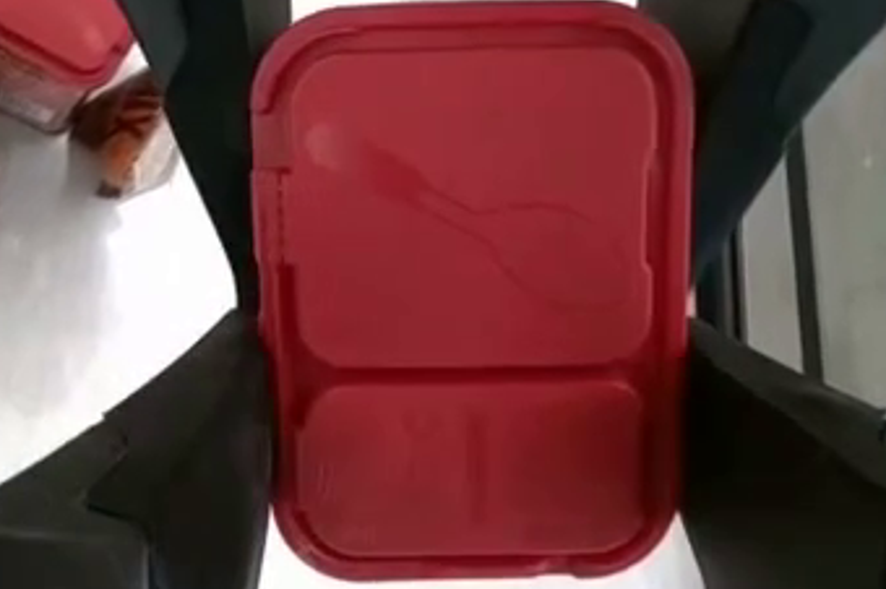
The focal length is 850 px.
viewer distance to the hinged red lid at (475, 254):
9 cm
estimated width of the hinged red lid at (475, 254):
4 cm
